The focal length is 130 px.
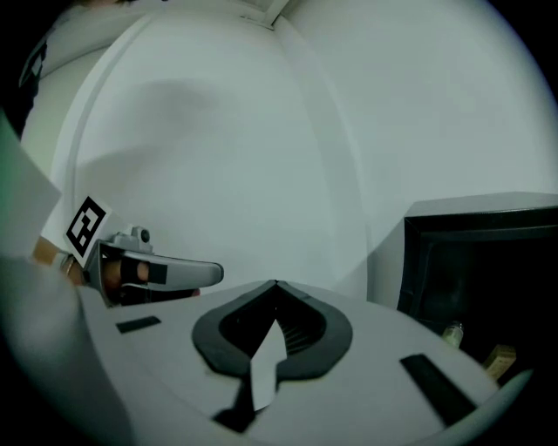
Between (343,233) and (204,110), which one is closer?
(204,110)

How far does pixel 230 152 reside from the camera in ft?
1.192

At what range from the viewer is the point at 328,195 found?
56.8 cm

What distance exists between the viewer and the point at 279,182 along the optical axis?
451 mm

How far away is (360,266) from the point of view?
483 mm

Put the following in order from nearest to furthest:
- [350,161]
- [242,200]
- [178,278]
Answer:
[178,278]
[242,200]
[350,161]

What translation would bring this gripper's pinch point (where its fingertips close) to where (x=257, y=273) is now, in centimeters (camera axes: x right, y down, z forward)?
(-5.9, 11.7, 28.4)

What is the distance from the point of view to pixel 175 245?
0.276 m

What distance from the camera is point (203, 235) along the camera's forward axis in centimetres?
31.7

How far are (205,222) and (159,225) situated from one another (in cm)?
11.8

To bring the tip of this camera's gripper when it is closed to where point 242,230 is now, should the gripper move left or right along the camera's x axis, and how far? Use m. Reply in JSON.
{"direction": "left", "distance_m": 0.099}

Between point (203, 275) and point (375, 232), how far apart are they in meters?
0.593

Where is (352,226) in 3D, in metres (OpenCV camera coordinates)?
(0.300, 0.027, 0.496)

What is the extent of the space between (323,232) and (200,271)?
0.514 metres

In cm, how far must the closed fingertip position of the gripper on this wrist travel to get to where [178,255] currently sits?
30.1

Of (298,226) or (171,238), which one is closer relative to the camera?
(171,238)

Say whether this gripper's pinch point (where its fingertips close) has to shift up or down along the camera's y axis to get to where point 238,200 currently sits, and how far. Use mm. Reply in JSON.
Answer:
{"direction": "up", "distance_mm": 107}

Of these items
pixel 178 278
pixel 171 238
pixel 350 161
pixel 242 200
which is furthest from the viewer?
pixel 350 161

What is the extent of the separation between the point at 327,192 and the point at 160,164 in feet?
2.001

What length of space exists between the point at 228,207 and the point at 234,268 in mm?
175

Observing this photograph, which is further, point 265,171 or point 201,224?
point 265,171

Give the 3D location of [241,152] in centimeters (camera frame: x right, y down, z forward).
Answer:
(-11.9, -21.3, 38.2)

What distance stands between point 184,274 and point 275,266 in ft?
1.137

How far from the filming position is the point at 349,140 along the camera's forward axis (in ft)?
1.470

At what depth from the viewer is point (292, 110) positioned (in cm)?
50.8

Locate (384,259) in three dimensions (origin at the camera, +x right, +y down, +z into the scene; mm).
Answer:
(439, 165, 450)

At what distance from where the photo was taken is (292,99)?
516 mm
